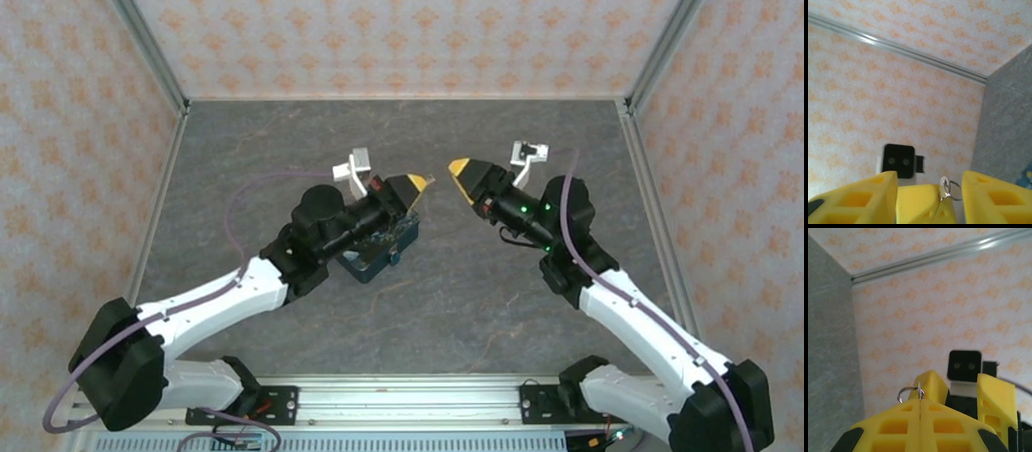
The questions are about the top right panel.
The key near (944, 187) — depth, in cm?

14.3 cm

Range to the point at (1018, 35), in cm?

59.1 cm

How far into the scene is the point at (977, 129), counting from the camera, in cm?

84.4 cm

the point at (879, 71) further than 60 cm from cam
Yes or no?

Yes

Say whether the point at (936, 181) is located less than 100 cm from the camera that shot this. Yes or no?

Yes

